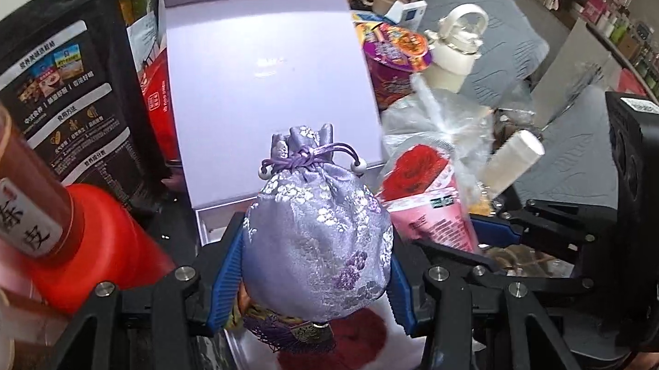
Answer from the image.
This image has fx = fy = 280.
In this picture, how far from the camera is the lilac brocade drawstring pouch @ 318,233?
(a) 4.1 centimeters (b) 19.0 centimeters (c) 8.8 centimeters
(c) 8.8 centimeters

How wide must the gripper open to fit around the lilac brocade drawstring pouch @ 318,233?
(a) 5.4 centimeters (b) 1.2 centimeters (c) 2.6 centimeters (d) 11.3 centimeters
(a) 5.4 centimeters

